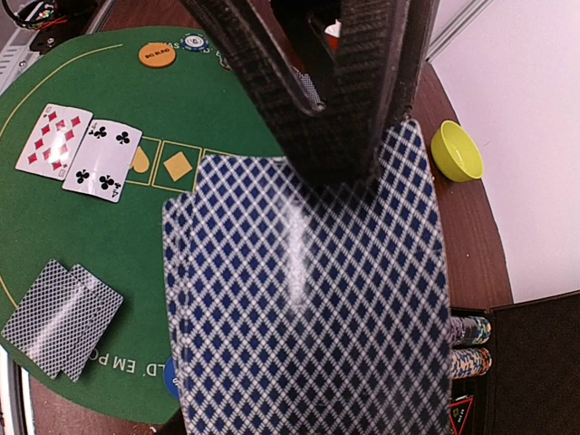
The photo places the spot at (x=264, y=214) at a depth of seven centimetres.
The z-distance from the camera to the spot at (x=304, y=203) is seven centimetres.
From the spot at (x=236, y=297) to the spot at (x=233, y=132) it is thirty centimetres.
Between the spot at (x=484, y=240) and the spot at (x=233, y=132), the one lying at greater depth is the spot at (x=484, y=240).
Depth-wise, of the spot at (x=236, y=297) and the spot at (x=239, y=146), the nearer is the spot at (x=236, y=297).
